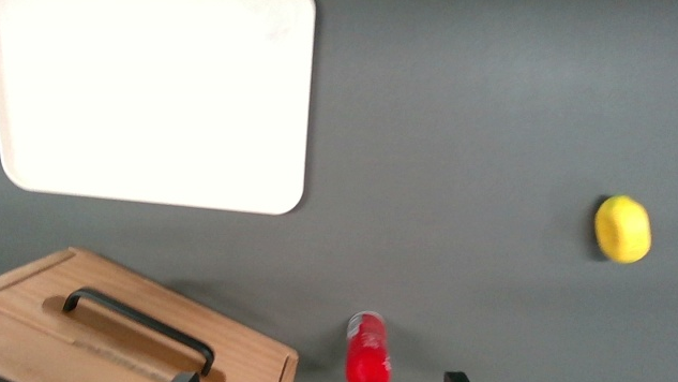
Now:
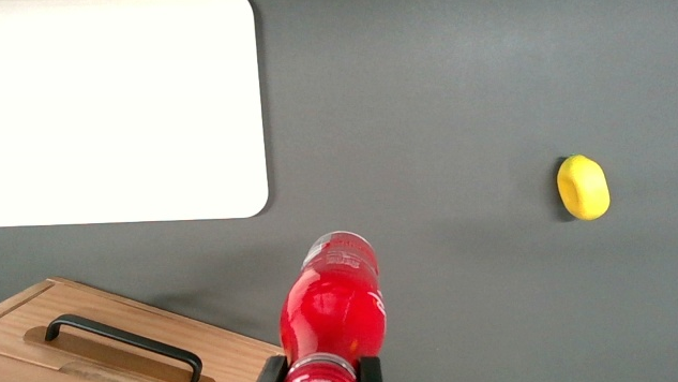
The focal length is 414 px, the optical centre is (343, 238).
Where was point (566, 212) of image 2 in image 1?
[599, 252]
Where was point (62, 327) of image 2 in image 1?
[80, 300]
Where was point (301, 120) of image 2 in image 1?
[346, 123]
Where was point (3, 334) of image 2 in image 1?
[23, 299]
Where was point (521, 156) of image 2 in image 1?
[562, 188]
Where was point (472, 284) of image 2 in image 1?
[493, 312]
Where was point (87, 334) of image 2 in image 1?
[103, 310]
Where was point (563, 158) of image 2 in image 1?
[606, 196]
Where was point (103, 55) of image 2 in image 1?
[157, 32]
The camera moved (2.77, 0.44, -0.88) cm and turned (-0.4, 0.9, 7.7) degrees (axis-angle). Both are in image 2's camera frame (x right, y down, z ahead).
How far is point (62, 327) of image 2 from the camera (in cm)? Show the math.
In image 1: (80, 300)
Lens distortion: small
With the camera's turn undone = (80, 300) rotated by (0.4, -0.9, -7.7) degrees = (82, 333)
Disparity in x = 82 - 62 = 20 px
Pixels from centre = 82 - 343 = -261 px
Depth = (focal length * move right - pixels from centre * move ahead) / disparity = (414 * 2.77 - (-261) * (-0.88)) / 20 = (1146.78 - 229.68) / 20 = 917.1 / 20 = 45.9 cm
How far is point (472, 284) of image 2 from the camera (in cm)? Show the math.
In image 1: (493, 312)
Lens distortion: small
With the camera's turn undone = (493, 312) rotated by (0.4, -0.9, -7.7) degrees = (494, 288)
Disparity in x = 494 - 472 = 22 px
Pixels from centre = 494 - 343 = 151 px
Depth = (focal length * move right - pixels from centre * move ahead) / disparity = (414 * 2.77 - 151 * (-0.88)) / 22 = (1146.78 - (-132.88)) / 22 = 1279.66 / 22 = 58.2 cm
